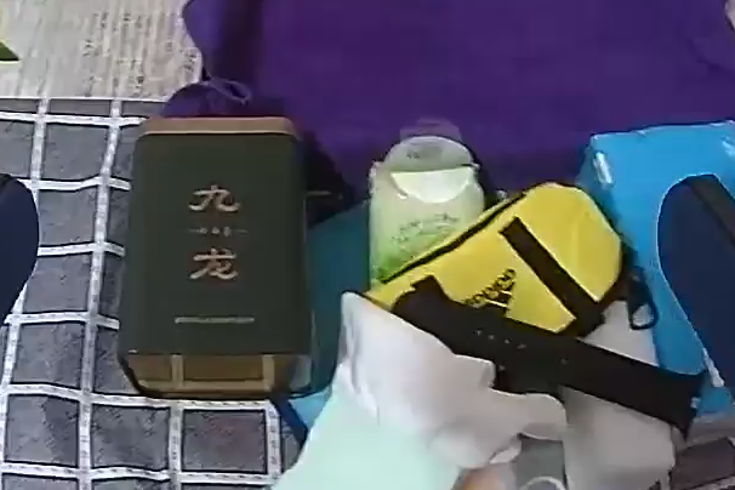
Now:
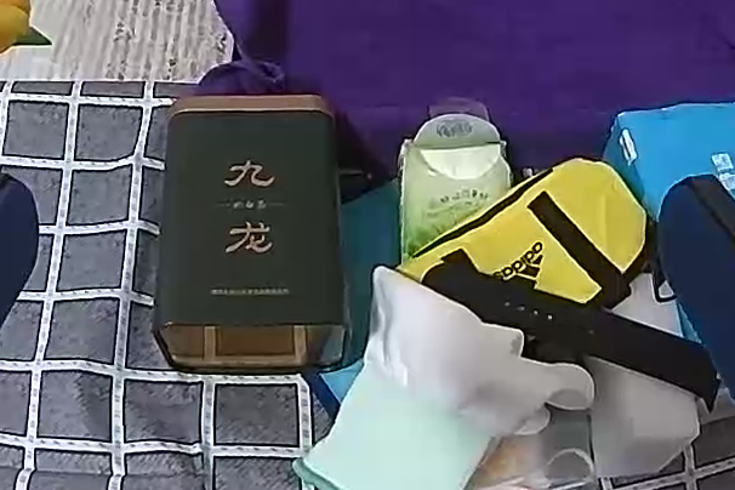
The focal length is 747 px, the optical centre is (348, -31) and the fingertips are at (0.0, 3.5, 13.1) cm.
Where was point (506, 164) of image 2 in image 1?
[478, 187]
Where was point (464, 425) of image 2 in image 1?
[435, 454]
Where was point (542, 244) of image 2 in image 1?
[514, 270]
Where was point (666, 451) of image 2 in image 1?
[641, 480]
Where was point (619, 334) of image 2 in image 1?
[592, 363]
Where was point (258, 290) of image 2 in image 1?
[223, 319]
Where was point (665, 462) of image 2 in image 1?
out of view
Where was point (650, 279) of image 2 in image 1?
[625, 307]
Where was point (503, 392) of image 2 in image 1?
[475, 422]
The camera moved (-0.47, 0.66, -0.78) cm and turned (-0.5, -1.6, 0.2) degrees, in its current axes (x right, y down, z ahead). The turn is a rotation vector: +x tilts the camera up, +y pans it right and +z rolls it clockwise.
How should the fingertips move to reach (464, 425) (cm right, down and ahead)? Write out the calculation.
Match in image 1: (435, 454)
Lens distortion: too large to triangulate
Depth ≈ 23.7 cm
Right of the camera ≈ 4.3 cm
Down from the camera ≈ 16.9 cm
From the fingertips = (right, down, depth) − fingertips = (4.3, 16.9, 23.7) − (0.0, 3.5, 13.1) = (4.3, 13.4, 10.6) cm
Between the fingers? no
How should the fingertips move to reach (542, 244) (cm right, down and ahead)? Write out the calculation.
Match in image 1: (514, 270)
Lens distortion: too large to triangulate
Depth ≈ 30.5 cm
Right of the camera ≈ 8.5 cm
Down from the camera ≈ 12.1 cm
From the fingertips = (right, down, depth) − fingertips = (8.5, 12.1, 30.5) − (0.0, 3.5, 13.1) = (8.5, 8.6, 17.4) cm
Between the fingers? no
